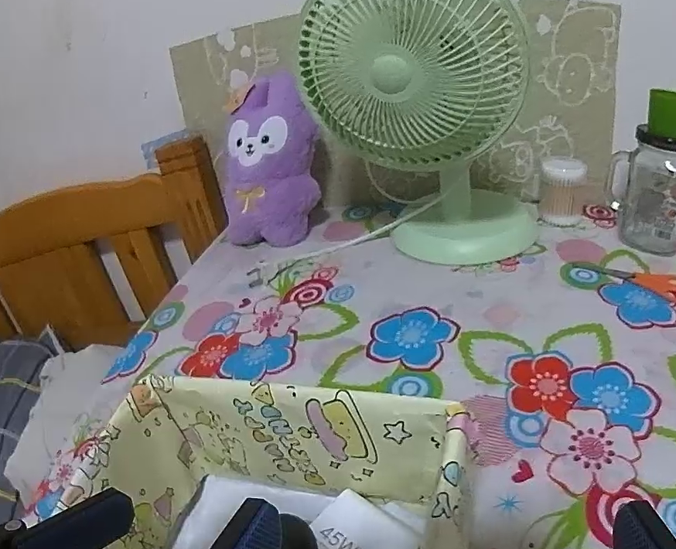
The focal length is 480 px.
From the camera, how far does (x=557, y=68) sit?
0.514m

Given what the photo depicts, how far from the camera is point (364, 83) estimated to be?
1.275 feet

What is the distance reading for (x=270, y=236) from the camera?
0.606 meters

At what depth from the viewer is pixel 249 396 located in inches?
9.64

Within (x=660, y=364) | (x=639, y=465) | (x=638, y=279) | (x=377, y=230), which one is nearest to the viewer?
(x=639, y=465)

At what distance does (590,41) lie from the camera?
0.483m

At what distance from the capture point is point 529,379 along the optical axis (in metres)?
0.334

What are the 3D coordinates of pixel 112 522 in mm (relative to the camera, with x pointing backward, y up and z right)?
(-142, -81, -87)

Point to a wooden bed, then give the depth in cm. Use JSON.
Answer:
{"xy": [64, 258], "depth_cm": 82.6}

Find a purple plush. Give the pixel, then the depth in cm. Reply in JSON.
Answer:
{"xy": [267, 164], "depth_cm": 57.6}

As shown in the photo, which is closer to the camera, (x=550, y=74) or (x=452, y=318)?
(x=452, y=318)

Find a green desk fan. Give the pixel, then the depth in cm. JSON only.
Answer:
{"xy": [419, 97], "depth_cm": 37.7}

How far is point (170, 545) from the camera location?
260 millimetres

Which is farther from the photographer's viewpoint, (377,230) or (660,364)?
(377,230)

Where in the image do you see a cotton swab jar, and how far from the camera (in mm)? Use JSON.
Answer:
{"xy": [561, 190], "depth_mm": 517}

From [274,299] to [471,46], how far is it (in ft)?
1.027

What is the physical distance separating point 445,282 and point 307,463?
0.269 metres

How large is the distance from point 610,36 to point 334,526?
0.599m

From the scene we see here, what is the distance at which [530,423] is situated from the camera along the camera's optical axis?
29.8cm

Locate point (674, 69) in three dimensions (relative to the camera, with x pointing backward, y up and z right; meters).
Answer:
(-0.459, 0.292, 0.397)

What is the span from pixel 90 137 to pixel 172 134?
17.6 cm
